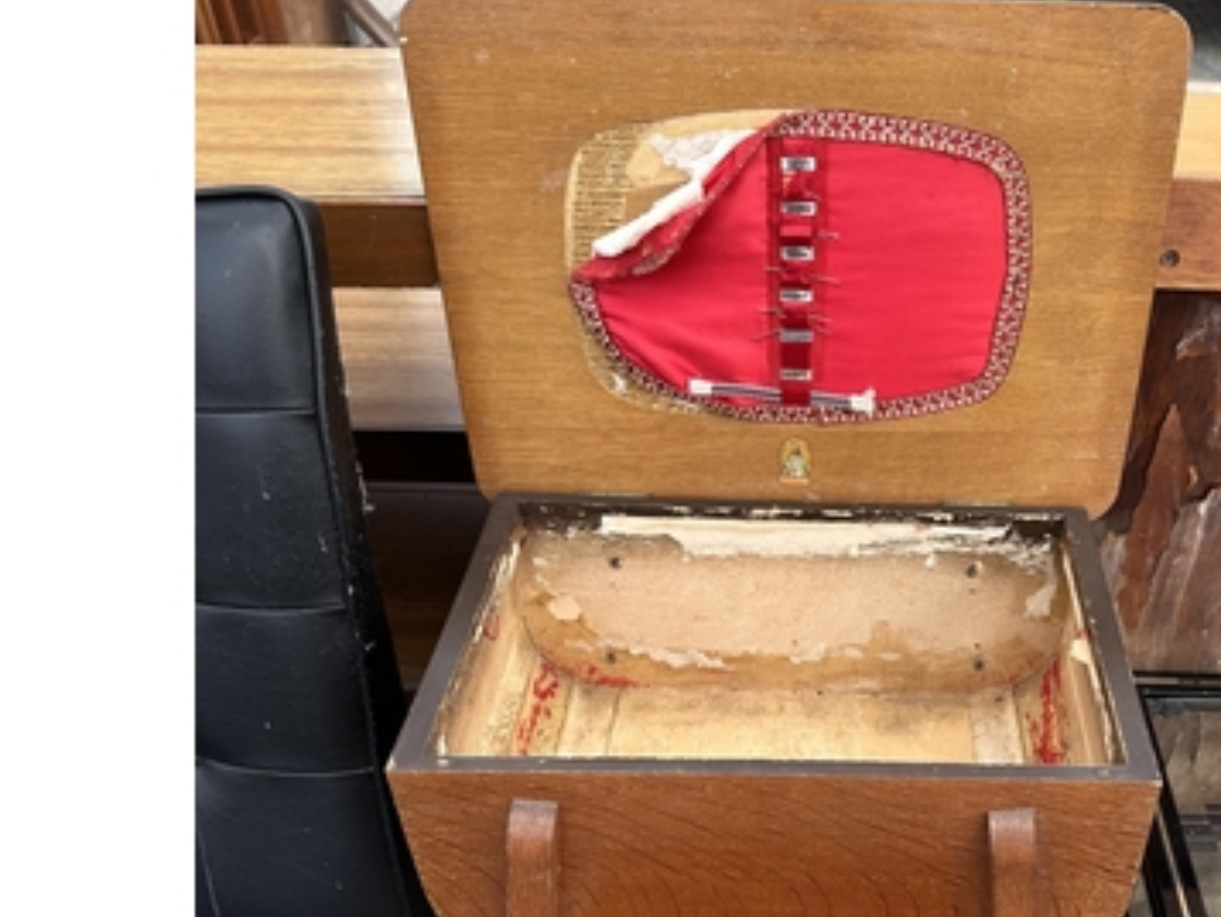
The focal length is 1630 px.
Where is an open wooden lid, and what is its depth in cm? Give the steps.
Pixel: (870, 258)
Edge pixels: (432, 224), (1157, 258)
Size in pixels = √((1157 - 432)² + (258 - 224)²) = 726 px
Real size ≈ 41.3 cm
Distance = focal length · real size / size in pixels = 1630 · 41.3 / 726 = 92.7 cm
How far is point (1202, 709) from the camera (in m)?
1.193
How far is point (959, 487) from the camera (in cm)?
102.6
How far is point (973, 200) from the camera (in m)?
0.916
